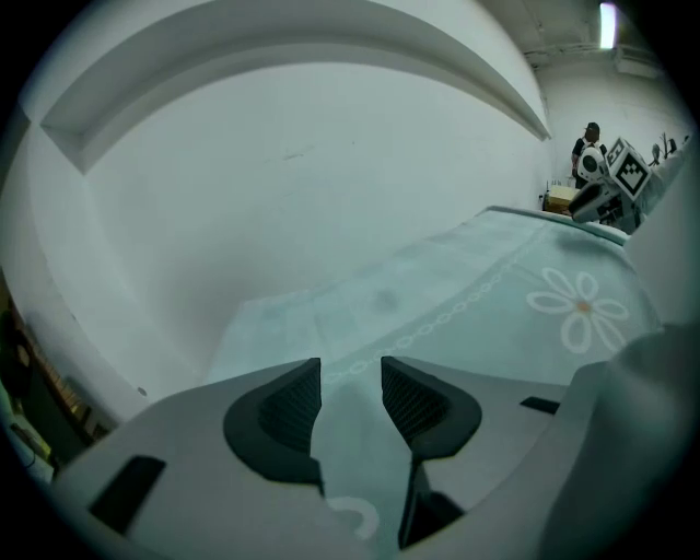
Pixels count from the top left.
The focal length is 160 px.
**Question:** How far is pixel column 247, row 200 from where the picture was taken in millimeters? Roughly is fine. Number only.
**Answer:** 330

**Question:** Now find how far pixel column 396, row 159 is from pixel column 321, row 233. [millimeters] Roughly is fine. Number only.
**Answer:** 347

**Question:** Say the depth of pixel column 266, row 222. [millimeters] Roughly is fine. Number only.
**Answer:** 367

